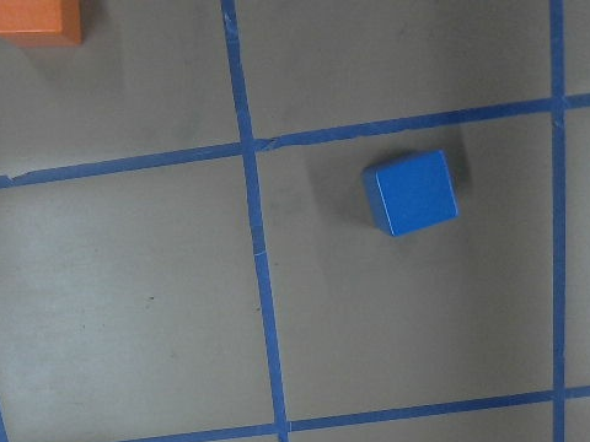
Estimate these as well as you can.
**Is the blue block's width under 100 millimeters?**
yes

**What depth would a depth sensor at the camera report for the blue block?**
approx. 399 millimeters

